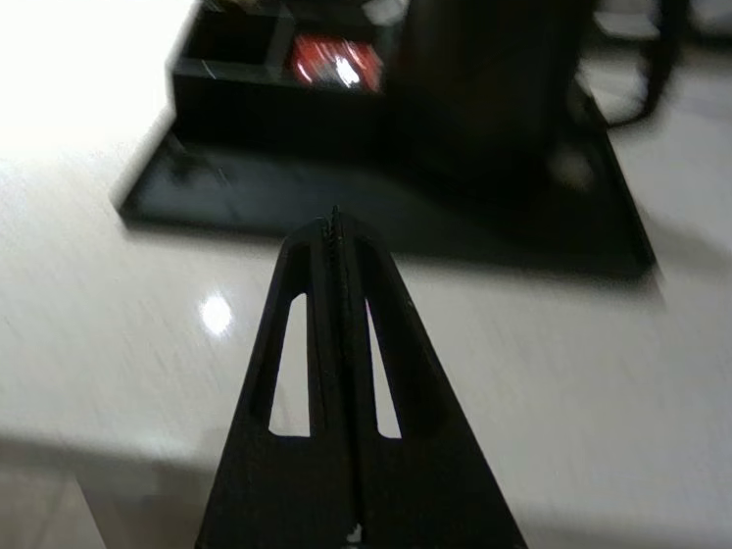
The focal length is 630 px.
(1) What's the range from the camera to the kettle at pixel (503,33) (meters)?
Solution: 0.38 meters
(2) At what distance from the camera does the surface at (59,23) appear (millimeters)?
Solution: 591 millimeters
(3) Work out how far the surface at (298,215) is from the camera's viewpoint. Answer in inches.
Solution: 17 inches
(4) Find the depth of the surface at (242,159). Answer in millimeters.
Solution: 477 millimeters
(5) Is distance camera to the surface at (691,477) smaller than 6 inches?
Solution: no
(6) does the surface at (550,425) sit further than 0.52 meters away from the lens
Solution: no
